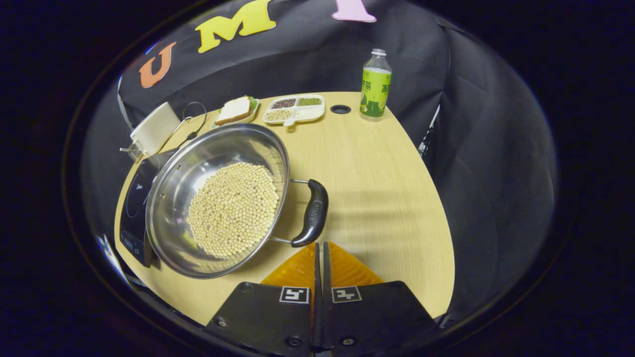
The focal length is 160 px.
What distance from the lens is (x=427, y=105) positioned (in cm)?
55.1

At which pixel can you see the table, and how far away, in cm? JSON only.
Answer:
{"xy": [377, 198], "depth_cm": 22.3}

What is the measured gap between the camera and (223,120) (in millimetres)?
352

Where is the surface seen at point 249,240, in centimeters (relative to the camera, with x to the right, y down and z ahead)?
(-9.1, 8.8, 18.6)

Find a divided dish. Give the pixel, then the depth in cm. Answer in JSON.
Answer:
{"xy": [293, 108], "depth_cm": 37.4}

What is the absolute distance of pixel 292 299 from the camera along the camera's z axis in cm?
5.5

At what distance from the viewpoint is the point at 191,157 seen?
0.239m

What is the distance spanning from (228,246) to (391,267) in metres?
0.220

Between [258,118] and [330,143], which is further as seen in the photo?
[258,118]

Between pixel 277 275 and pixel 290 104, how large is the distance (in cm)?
45.2

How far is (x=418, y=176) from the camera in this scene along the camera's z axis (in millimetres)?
241

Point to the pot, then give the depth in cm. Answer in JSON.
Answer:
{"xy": [218, 198], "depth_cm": 23.0}

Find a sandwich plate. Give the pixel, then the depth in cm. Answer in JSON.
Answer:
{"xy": [235, 110], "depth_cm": 37.0}

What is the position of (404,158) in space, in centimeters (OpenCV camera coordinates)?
(16.1, -5.0, 26.6)

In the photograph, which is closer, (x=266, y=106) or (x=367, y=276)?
(x=367, y=276)

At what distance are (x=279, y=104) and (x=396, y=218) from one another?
435mm

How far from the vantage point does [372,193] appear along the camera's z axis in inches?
9.03

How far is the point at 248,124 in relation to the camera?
25.1 cm

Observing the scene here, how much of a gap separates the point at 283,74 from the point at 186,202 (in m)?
0.594

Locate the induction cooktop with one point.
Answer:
(133, 198)

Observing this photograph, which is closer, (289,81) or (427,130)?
(289,81)

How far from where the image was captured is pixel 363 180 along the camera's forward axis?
245 mm

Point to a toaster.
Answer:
(151, 130)
